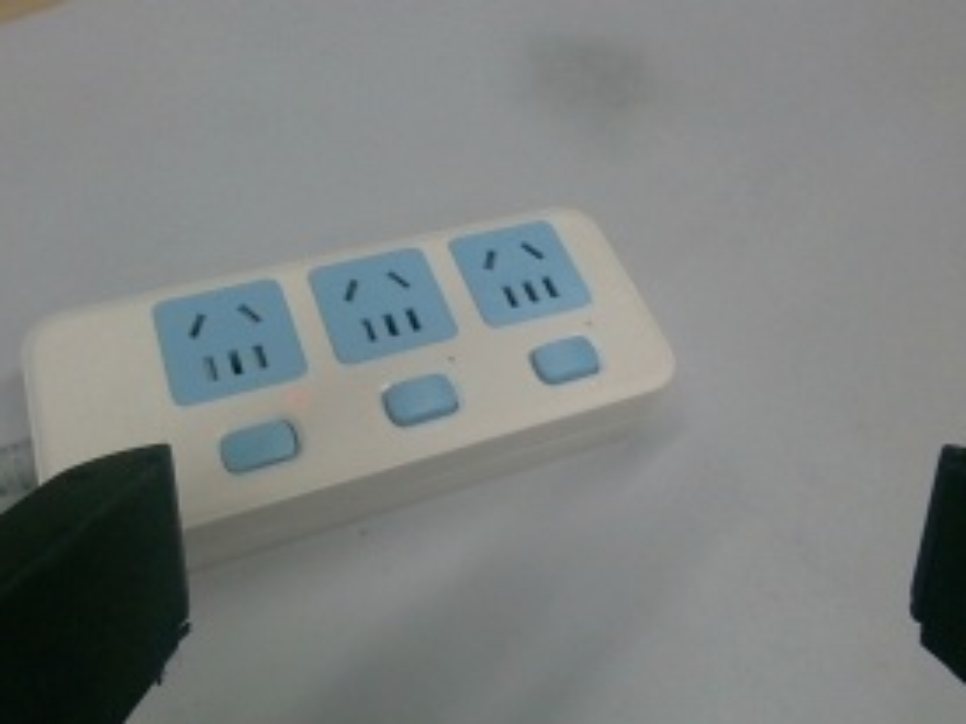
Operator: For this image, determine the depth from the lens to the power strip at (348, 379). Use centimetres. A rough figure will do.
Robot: 20 centimetres
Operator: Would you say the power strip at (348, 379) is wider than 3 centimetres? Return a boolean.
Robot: true
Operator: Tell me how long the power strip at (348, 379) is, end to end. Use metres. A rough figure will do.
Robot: 0.16 metres
